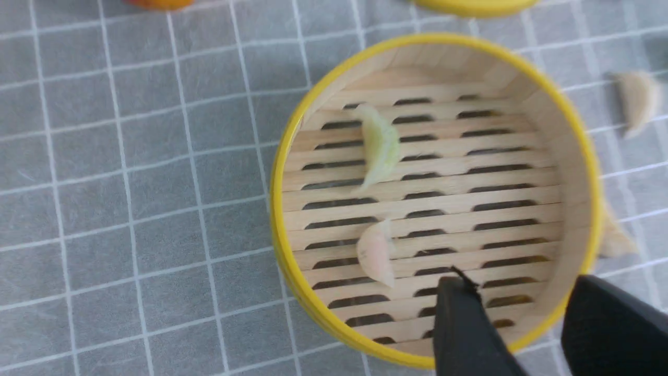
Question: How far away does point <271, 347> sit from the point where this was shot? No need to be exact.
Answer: approximately 335 millimeters

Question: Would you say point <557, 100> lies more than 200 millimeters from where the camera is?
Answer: yes

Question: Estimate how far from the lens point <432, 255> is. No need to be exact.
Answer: approximately 331 millimeters

